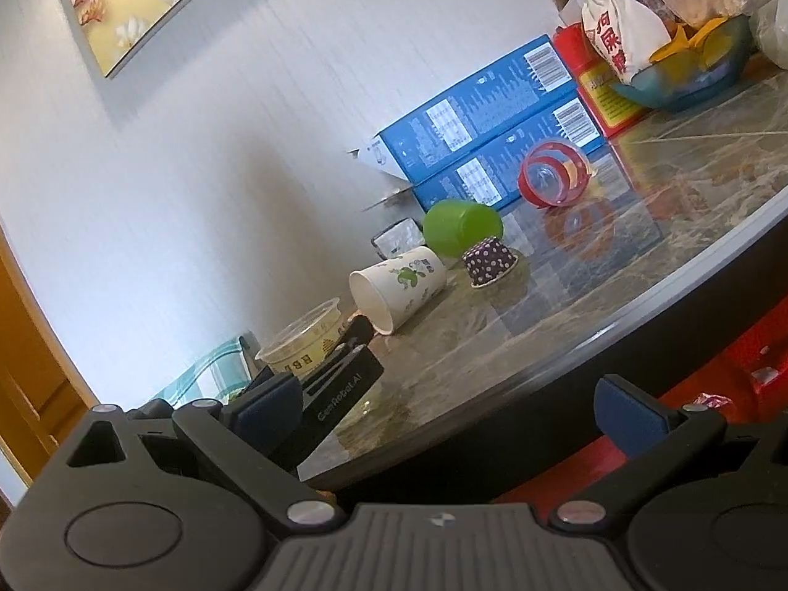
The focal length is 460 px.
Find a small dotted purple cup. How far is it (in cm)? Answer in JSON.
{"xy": [489, 262], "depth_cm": 41.0}
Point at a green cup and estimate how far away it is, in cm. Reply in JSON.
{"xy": [464, 225], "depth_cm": 49.0}
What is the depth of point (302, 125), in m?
0.96
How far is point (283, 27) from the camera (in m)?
0.90
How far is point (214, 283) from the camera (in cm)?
102.8
